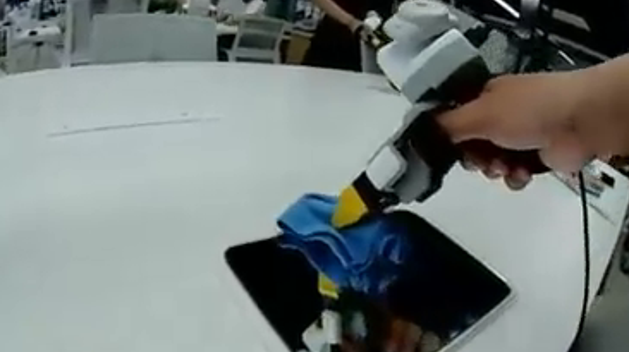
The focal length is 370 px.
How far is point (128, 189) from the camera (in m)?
0.356
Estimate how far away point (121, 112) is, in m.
0.569
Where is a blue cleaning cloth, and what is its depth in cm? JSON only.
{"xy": [361, 254], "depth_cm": 28.4}
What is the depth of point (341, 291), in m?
0.274
